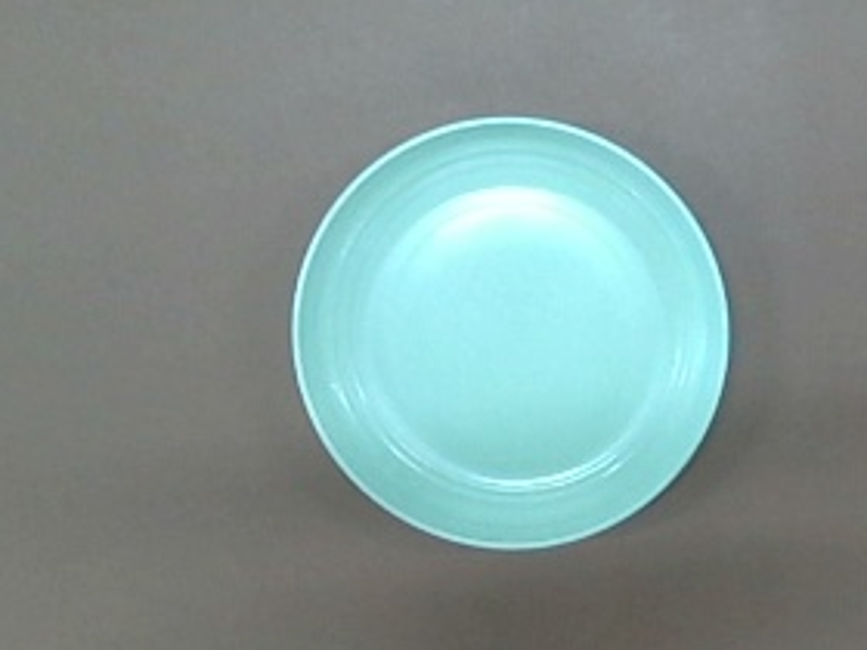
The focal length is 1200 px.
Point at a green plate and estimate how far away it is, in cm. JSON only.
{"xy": [509, 304], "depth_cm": 56.2}
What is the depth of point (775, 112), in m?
0.558
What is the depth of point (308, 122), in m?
0.558
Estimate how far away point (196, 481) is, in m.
0.580
